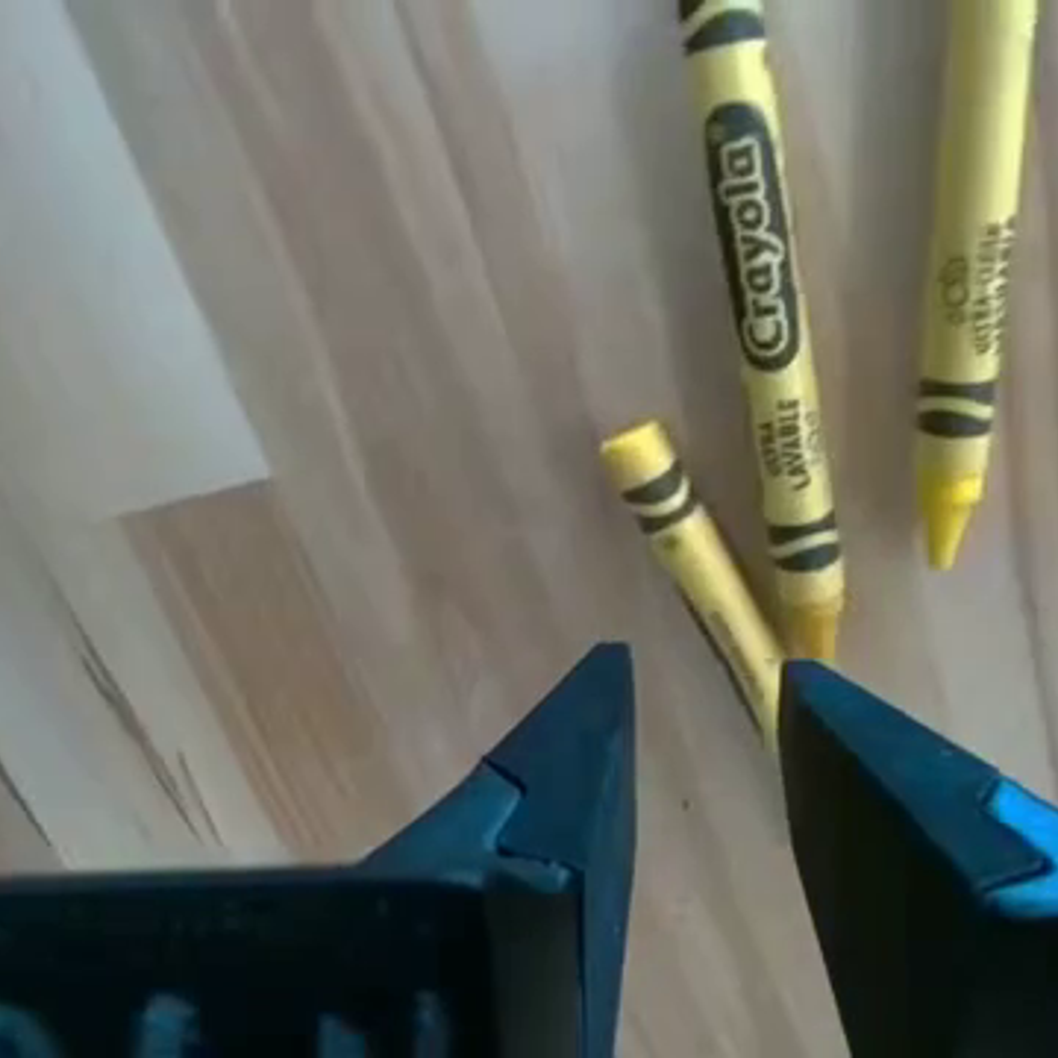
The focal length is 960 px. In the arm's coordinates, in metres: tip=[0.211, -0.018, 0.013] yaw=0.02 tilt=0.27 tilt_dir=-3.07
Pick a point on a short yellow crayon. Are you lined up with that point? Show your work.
Short yellow crayon: pixel (680, 545)
Spot straight below the gripper: (762, 602)
Error right in the image ≈ -0.012 m
Error up in the image ≈ 0.007 m
Image right, in the arm's axes = (cos(yaw), sin(yaw)) = (cos(0.02), sin(0.02)) = (1.000, 0.020)
Image up, in the arm's axes = (-sin(yaw), cos(yaw)) = (-0.020, 1.000)
Move = error right × image right + error up × image up = -0.012 × (1.000, 0.020) + 0.007 × (-0.020, 1.000) = (-0.012, 0.007) m
Goal = tip + move = (0.211, -0.018) + (-0.012, 0.007) = (0.199, -0.011) m
Distance to move = √((-0.012)² + 0.007²) = 0.014 m
Lined up (within 0.02 m)? 0.014 < 0.02, so yes
